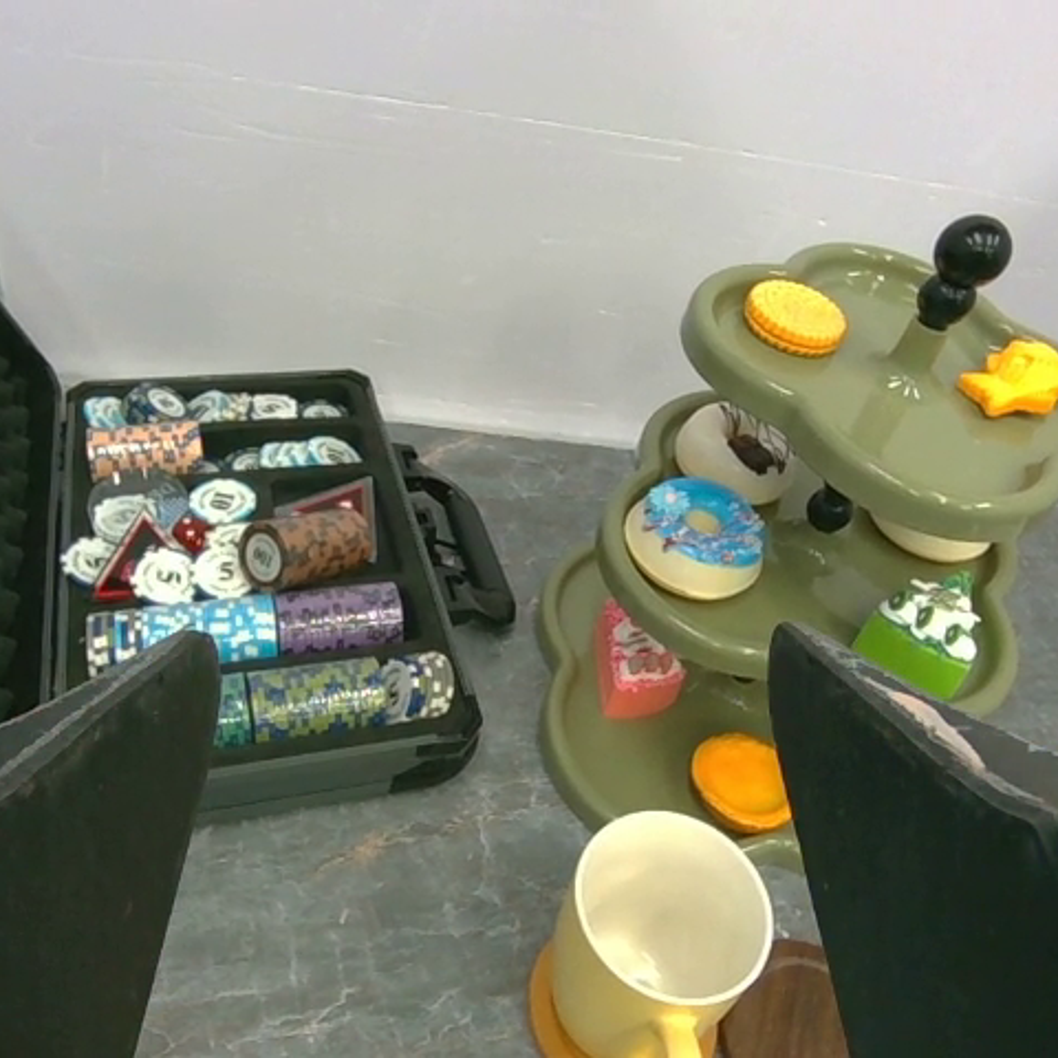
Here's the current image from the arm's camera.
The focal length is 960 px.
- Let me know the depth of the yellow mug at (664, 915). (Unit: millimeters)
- roughly 428mm
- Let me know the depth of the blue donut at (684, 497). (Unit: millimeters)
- roughly 472mm
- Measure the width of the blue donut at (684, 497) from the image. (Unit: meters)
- roughly 0.061m
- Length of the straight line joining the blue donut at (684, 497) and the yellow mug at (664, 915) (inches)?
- roughly 7.7in
